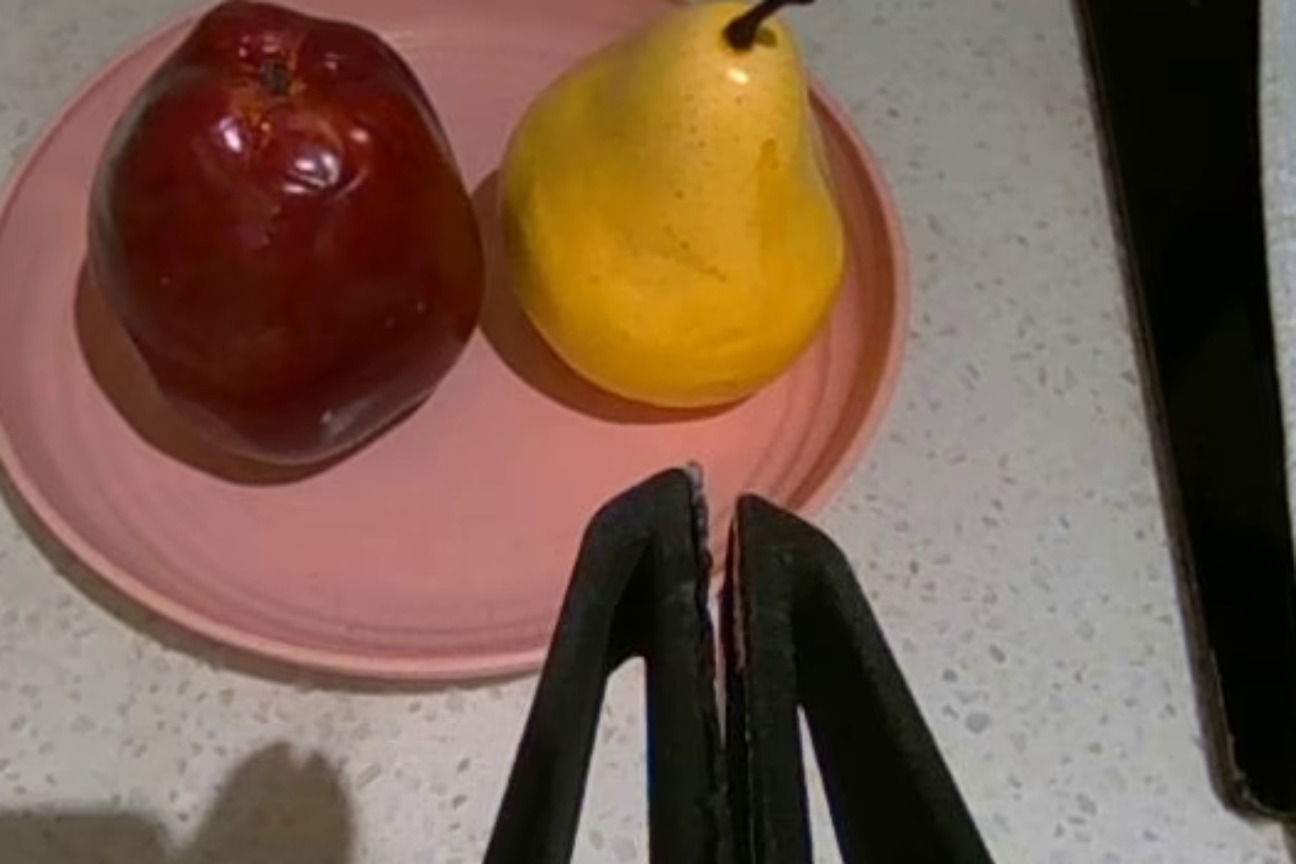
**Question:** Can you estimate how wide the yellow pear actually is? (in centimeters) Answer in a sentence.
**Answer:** I'd put it at 6.3 cm.

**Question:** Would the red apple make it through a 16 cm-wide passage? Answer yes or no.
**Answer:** yes

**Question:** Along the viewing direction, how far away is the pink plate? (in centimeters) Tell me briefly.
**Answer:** About 31.7 cm from the camera.

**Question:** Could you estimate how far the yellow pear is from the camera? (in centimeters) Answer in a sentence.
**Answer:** Its depth is about 28.6 cm.

